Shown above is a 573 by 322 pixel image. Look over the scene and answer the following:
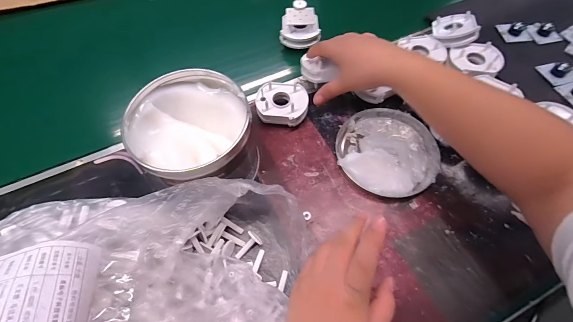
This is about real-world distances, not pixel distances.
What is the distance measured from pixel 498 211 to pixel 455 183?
2.16 inches

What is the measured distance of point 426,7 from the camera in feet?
2.64

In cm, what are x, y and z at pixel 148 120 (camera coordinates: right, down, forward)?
(-15.2, -4.5, 32.3)

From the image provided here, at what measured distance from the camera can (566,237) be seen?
228 mm

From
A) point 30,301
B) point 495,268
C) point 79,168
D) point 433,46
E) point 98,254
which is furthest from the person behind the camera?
point 433,46

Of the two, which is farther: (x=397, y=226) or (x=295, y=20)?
(x=295, y=20)

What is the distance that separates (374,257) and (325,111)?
9.88 inches

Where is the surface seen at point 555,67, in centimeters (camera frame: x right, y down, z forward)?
(40.5, -14.1, 44.1)

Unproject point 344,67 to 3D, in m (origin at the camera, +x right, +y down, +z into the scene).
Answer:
(0.071, -0.113, 0.356)

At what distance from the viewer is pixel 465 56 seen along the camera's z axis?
0.43 m

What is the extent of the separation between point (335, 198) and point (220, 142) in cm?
15.4

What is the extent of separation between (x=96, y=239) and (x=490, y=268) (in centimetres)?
38.8

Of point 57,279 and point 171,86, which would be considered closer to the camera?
point 57,279

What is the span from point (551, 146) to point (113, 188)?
0.46 metres

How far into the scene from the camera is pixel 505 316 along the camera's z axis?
0.30 m

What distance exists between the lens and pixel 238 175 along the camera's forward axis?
344mm

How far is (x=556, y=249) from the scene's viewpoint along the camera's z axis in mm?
237

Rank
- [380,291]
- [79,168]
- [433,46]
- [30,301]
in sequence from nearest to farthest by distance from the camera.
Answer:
[30,301] < [380,291] < [79,168] < [433,46]

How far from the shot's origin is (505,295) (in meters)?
0.31

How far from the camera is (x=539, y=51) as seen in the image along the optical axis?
490 mm

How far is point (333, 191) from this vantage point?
36.5cm

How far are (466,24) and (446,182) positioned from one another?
0.821 feet
